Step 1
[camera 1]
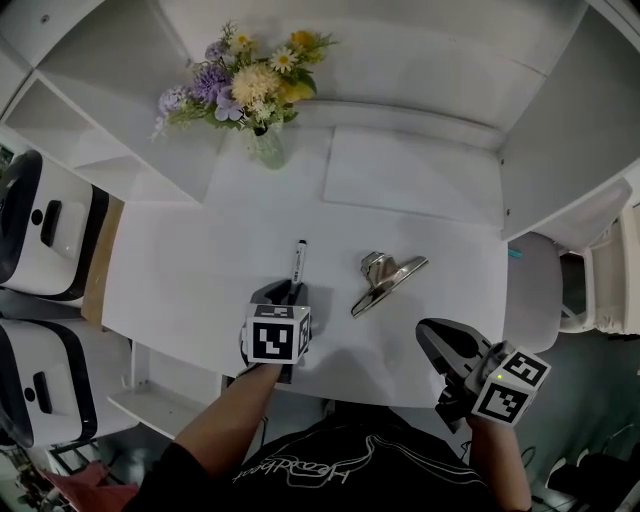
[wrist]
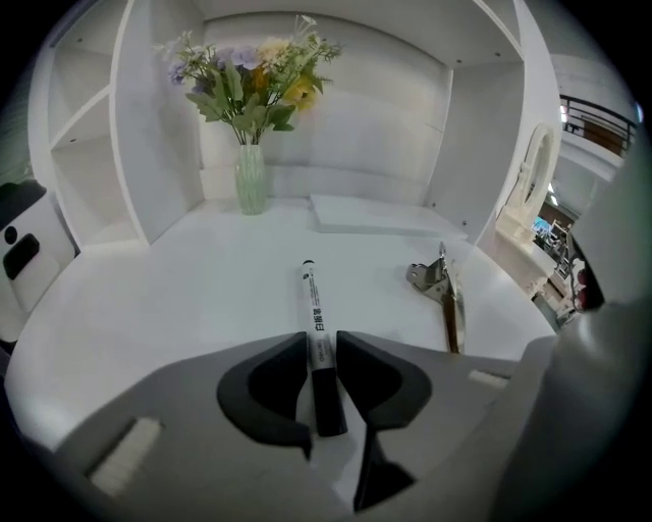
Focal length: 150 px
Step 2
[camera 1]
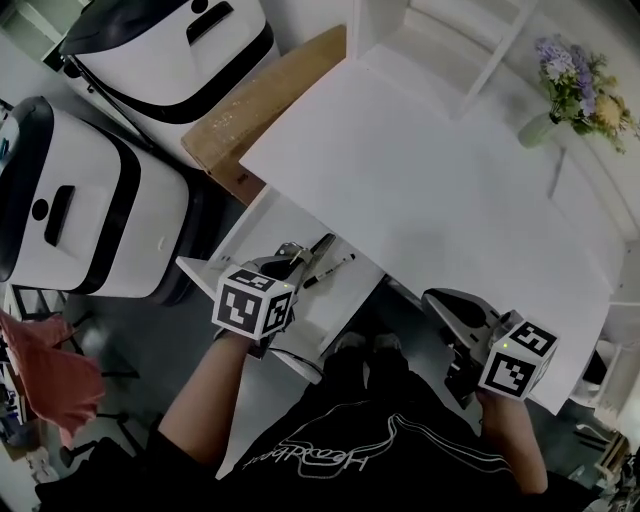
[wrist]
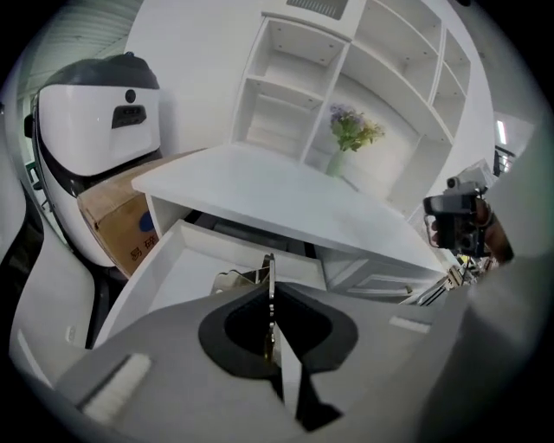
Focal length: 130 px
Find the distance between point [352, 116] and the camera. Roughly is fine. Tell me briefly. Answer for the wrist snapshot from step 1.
It's roughly 303 mm from the lens.
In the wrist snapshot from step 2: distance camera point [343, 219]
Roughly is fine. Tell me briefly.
About 249 mm.
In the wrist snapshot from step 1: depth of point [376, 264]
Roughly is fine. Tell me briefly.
197 mm or so.
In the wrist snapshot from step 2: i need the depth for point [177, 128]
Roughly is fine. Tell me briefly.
Roughly 570 mm.
